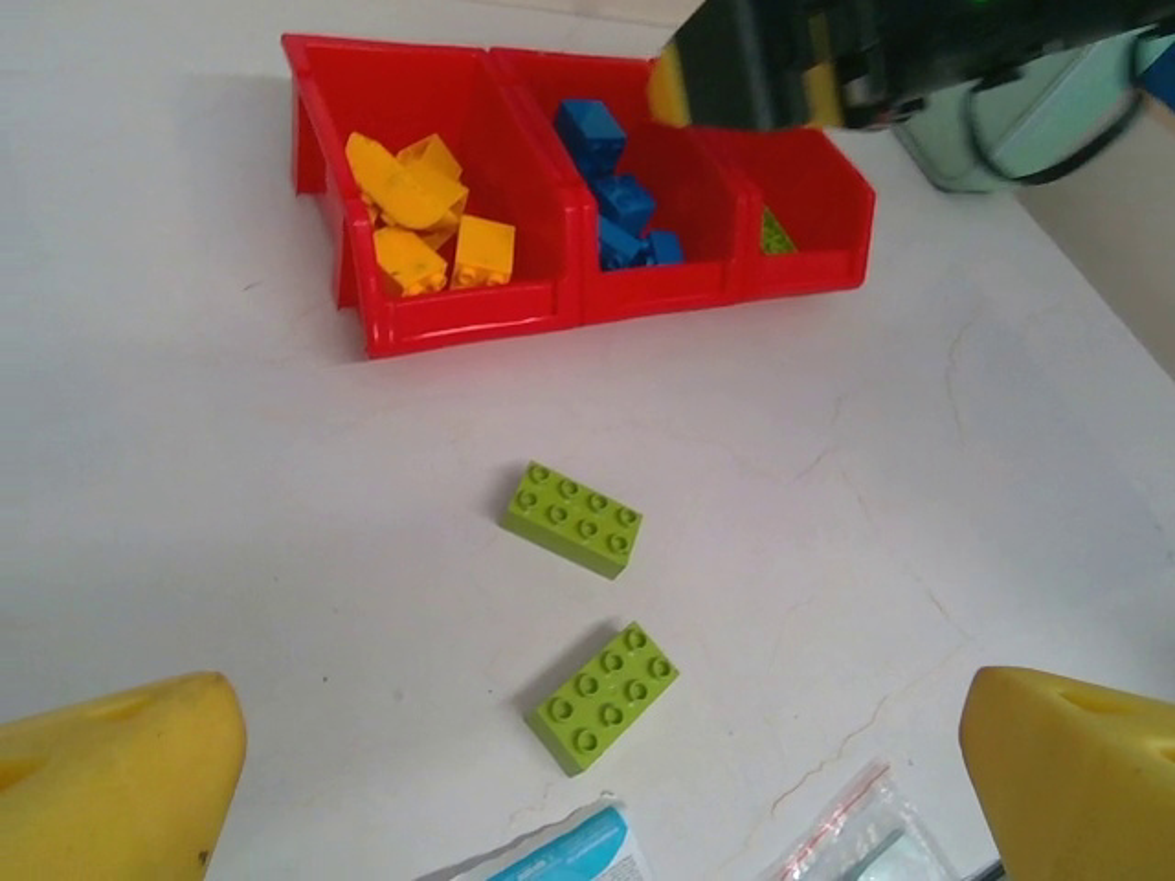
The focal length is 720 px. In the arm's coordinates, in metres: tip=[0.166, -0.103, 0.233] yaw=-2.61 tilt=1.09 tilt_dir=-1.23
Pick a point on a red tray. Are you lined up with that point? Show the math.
Red tray: pixel (469, 316)
Where the gripper would land if lowered straight down: (397, 859)
Offset right in the image ≈ -0.002 m
Offset up in the image ≈ 0.240 m
Image right, in the arm's axes = (cos(yaw), sin(yaw)) = (cos(-2.61), sin(-2.61)) = (-0.862, -0.507)
Image up, in the arm's axes = (-sin(yaw), cos(yaw)) = (0.507, -0.862)
Move = offset right × image right + offset up × image up = -0.002 × (-0.862, -0.507) + 0.240 × (0.507, -0.862) = (0.123, -0.206) m
Goal = tip + move = (0.166, -0.103) + (0.123, -0.206) = (0.289, -0.309) m
Length of the move = √(0.123² + (-0.206)²) = 0.240 m
Lined up (within 0.02 m)? 0.240 ≥ 0.02, so no
